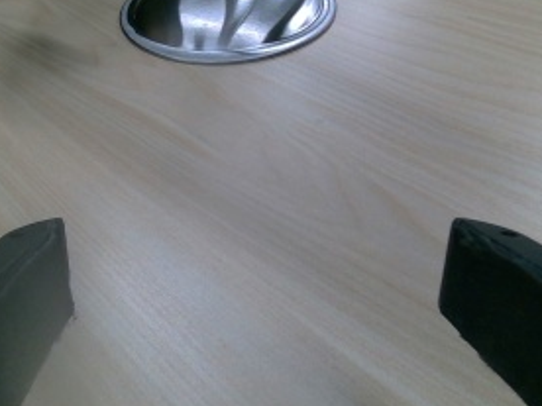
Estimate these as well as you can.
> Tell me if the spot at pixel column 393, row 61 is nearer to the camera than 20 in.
Yes.
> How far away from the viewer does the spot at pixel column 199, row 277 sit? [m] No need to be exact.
0.16 m.
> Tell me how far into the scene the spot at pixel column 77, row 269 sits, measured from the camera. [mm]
158 mm.
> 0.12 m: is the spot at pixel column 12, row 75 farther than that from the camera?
Yes.
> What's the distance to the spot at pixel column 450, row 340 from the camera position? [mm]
148 mm.
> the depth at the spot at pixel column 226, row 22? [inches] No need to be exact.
11 in.
